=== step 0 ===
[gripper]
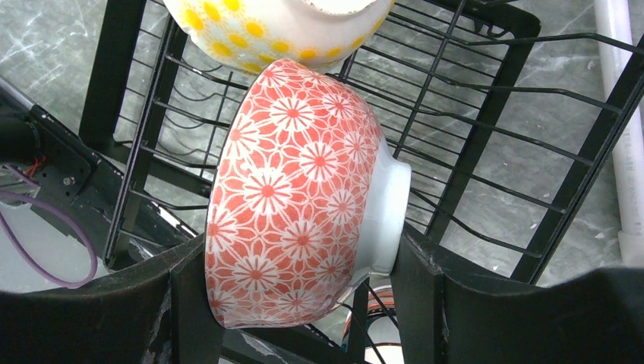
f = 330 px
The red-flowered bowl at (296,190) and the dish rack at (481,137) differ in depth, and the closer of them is the red-flowered bowl.
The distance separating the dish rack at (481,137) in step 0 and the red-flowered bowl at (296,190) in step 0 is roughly 11.3 inches.
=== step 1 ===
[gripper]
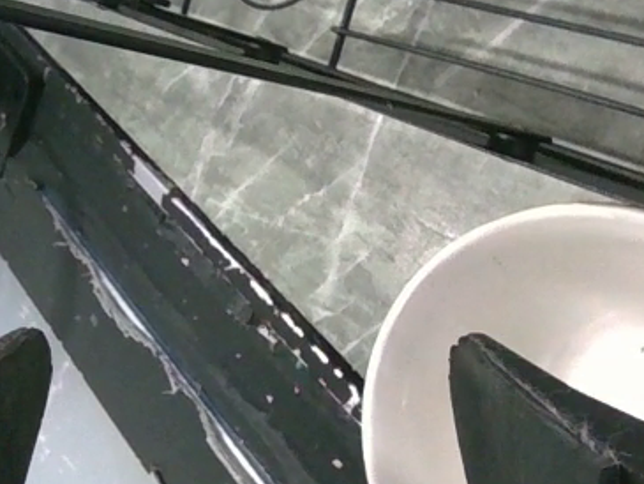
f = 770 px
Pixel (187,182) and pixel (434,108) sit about 6.0 inches from each other.
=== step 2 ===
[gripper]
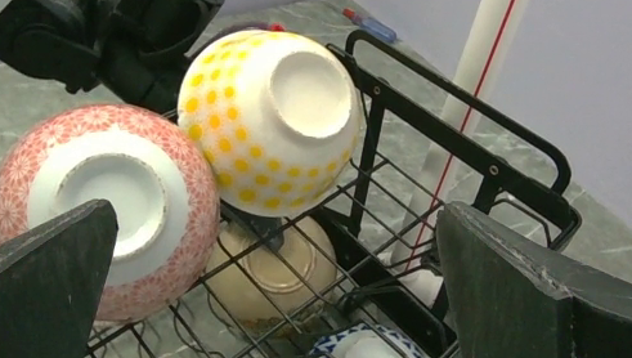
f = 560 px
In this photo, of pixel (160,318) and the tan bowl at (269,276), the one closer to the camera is the tan bowl at (269,276).
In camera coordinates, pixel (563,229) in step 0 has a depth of 6.0 inches.
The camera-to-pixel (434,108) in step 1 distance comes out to 9.4 inches.
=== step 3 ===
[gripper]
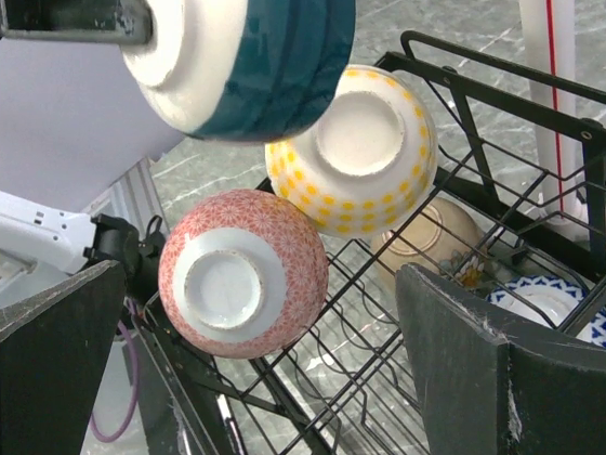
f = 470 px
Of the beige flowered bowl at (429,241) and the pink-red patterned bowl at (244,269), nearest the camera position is the pink-red patterned bowl.
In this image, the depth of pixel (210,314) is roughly 10.7 inches.
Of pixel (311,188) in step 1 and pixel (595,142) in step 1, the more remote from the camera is pixel (311,188) in step 1.
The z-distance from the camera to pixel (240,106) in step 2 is 11.9 inches.
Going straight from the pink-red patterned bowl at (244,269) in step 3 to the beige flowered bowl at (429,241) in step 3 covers 8.8 inches.
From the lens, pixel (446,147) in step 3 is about 23.0 inches away.
